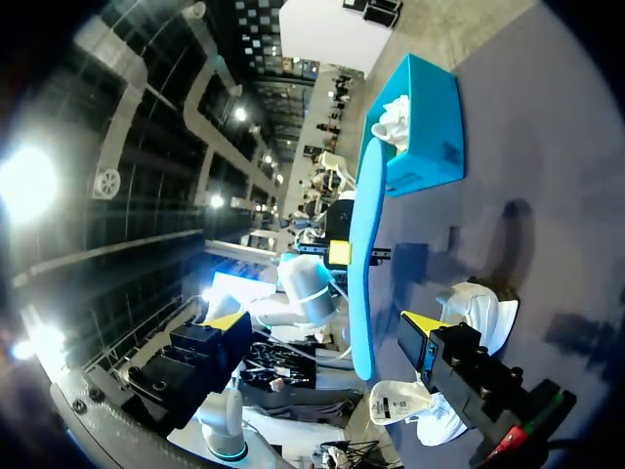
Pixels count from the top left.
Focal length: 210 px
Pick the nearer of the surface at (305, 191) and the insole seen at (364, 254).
the insole seen at (364, 254)

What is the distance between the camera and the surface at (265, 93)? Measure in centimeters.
567.8 centimeters

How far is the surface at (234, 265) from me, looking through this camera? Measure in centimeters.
583.1 centimeters

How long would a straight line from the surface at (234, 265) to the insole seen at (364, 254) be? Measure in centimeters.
637.4 centimeters

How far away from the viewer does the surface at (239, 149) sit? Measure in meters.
6.169 meters

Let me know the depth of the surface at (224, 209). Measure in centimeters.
611.0 centimeters

